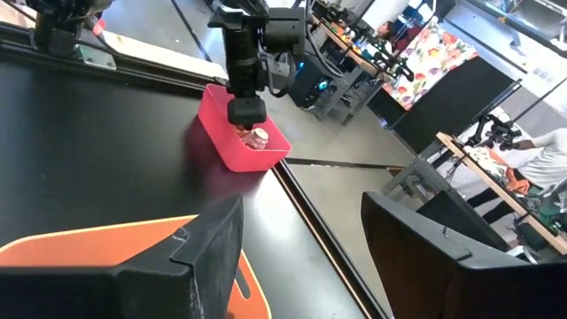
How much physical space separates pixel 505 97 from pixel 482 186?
184.0 cm

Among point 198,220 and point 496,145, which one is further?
point 496,145

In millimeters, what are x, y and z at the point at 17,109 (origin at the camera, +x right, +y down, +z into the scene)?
(-350, -62, 374)

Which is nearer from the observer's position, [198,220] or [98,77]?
[198,220]

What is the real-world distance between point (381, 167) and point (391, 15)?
2.151 m

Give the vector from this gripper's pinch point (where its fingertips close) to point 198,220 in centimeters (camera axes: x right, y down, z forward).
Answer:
(-3.4, -0.1, -2.9)

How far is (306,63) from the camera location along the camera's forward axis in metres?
3.441

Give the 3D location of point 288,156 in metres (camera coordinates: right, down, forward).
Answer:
(0.036, -0.004, 2.460)

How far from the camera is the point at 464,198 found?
7.863ft

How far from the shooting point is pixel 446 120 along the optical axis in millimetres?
4125

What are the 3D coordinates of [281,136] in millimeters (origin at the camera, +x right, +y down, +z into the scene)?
(-6, -43, 596)

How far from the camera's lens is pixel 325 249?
0.525m

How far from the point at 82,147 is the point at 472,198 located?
9.806ft

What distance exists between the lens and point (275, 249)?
1.497 ft

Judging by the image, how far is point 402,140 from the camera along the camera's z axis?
15.383 feet

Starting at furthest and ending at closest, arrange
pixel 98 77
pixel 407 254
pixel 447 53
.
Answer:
pixel 447 53 > pixel 98 77 > pixel 407 254

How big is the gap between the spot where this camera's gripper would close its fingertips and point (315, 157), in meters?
2.641

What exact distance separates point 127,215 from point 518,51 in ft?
15.758

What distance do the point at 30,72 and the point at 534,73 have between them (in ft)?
15.558

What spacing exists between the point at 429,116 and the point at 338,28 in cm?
198.5

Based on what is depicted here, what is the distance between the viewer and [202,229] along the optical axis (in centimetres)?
7.3

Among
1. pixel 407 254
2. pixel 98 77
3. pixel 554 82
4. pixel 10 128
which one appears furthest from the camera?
pixel 554 82

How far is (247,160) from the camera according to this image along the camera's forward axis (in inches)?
20.63

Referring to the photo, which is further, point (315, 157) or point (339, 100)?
point (339, 100)

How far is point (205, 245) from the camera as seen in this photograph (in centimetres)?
6.5

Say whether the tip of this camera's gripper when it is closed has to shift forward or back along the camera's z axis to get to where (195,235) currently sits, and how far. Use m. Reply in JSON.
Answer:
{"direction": "back", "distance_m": 0.039}

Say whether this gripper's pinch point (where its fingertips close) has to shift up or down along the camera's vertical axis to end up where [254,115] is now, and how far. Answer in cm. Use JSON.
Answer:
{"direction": "up", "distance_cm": 8.6}
